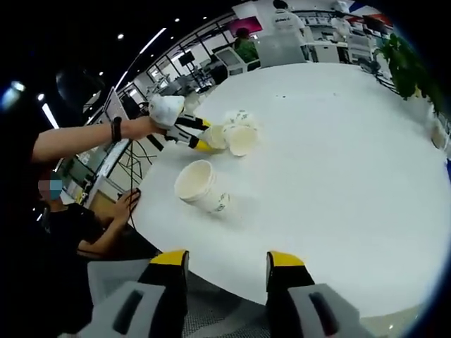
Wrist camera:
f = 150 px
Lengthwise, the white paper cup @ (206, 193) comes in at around 0.095 m.
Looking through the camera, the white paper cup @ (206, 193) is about 0.219 m away.
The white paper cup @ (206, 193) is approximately 0.057 m in width.
